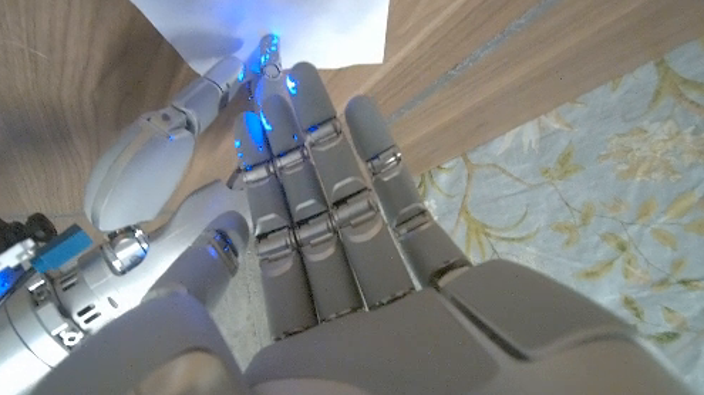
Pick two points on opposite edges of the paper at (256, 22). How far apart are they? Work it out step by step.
Physical size ≈ 14.8 cm
Edges: (152, 22), (386, 22)
Apparent size = 386 − 152 = 234 px
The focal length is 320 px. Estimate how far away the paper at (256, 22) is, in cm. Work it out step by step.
Depth = focal length × physical size / apparent size = 320 × 14.8 / 234 = 20.2 cm
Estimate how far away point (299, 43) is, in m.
0.222
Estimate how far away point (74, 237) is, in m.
0.171
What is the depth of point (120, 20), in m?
0.188
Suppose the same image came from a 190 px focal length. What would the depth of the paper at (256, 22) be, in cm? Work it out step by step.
Depth = focal length × physical size / apparent size = 190 × 14.8 / 234 = 12.0 cm
